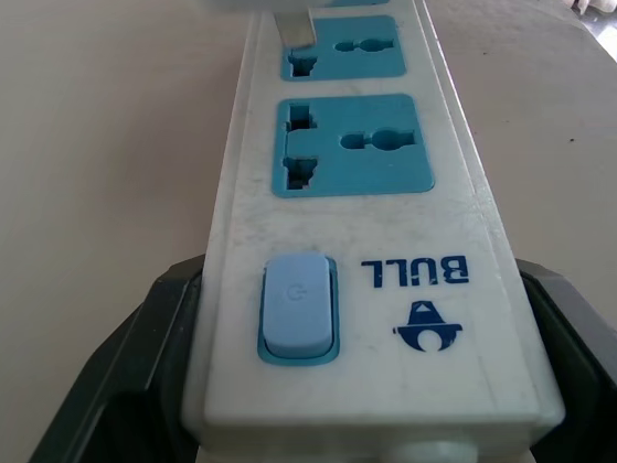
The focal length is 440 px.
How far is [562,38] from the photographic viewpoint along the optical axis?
18.2 centimetres

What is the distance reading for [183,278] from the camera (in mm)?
79

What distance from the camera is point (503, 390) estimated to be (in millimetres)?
64

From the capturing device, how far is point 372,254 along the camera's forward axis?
77mm

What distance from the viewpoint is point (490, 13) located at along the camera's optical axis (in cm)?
19.4

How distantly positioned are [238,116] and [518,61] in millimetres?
125

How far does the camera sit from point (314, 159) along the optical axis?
0.302ft

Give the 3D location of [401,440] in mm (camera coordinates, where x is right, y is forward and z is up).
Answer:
(14, 67, -32)

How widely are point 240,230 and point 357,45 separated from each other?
0.068 m

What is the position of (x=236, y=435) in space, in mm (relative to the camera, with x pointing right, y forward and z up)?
(-11, 65, -31)

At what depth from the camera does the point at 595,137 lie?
0.460 feet

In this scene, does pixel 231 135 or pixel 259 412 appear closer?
pixel 259 412

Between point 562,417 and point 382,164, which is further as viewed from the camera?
point 382,164

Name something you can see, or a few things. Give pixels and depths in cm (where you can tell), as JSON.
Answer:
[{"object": "pale blue switch button", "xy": [296, 308], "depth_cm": 6.9}, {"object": "metal prong", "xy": [296, 28]}]

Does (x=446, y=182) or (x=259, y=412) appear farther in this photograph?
(x=446, y=182)

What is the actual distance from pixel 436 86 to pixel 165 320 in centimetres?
8.4

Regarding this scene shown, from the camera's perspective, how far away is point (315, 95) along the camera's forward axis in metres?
0.105

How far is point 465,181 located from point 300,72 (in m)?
0.055
